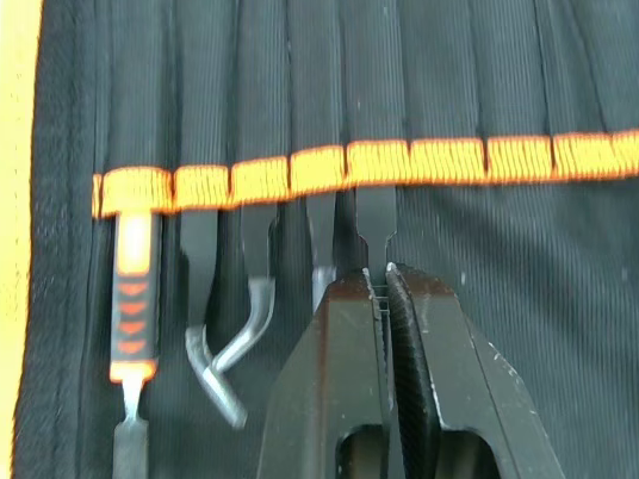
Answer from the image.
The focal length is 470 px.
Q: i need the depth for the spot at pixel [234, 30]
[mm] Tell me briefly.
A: Somewhere near 131 millimetres.
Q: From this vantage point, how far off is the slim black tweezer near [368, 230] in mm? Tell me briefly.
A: Estimated at 109 millimetres.
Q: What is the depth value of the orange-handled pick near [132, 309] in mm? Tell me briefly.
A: Roughly 109 millimetres.
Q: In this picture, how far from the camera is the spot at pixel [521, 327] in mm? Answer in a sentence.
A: I'd estimate 106 millimetres.
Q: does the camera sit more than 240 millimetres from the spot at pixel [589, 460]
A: no
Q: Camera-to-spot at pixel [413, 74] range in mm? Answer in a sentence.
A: That's 118 millimetres.
